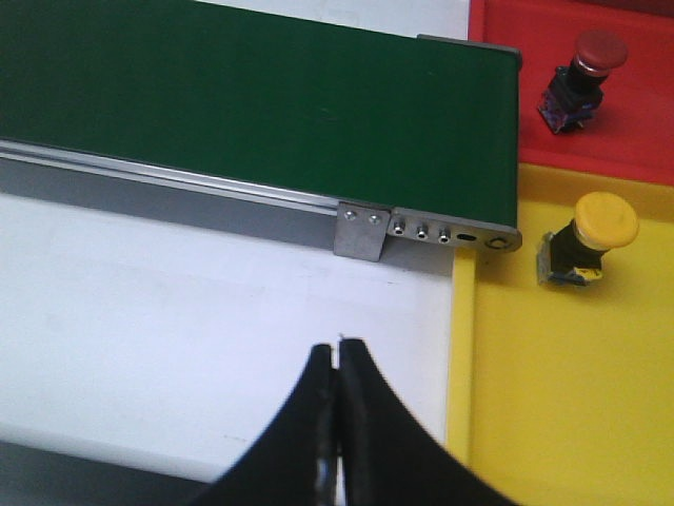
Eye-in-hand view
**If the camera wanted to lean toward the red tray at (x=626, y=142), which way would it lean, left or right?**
right

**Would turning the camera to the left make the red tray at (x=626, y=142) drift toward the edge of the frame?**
yes

